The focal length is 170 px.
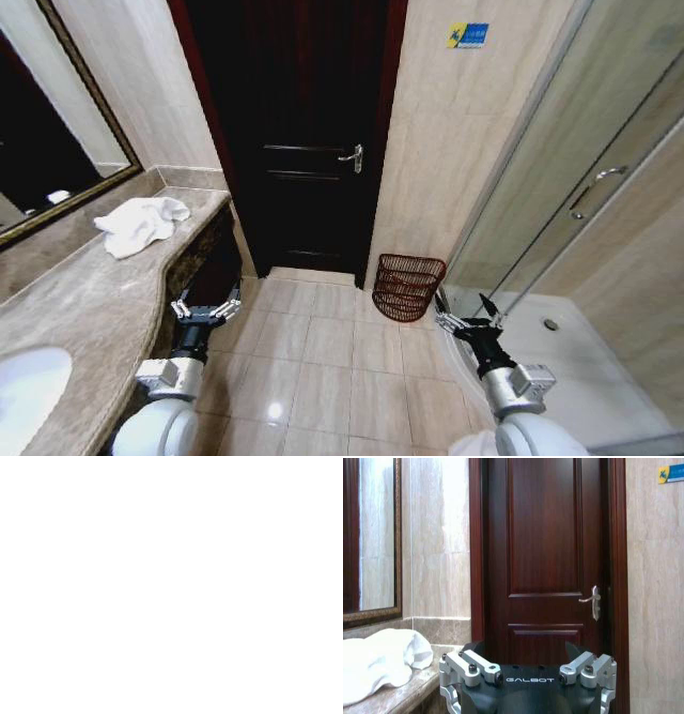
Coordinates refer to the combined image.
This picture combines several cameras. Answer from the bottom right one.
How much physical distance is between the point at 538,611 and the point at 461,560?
498 mm

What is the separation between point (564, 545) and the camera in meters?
1.004

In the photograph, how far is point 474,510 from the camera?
3.149ft

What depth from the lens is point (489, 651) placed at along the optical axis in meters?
1.047

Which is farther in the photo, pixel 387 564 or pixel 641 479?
pixel 387 564

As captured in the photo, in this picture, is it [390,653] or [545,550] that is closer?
[390,653]

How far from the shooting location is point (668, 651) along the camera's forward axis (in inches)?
32.83

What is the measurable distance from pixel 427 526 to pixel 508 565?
507mm

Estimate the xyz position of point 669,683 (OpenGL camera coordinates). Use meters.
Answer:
(0.743, -0.348, -0.832)

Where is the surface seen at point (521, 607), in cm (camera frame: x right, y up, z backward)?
(3.7, -8.7, -103.6)

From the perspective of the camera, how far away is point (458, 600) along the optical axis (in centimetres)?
98.7

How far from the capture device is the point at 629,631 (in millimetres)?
860

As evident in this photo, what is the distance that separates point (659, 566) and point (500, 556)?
824 mm

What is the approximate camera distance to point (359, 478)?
108.1 cm

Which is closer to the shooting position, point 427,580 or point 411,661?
point 411,661

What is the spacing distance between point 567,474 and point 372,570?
1248mm

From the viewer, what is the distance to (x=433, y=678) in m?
0.653
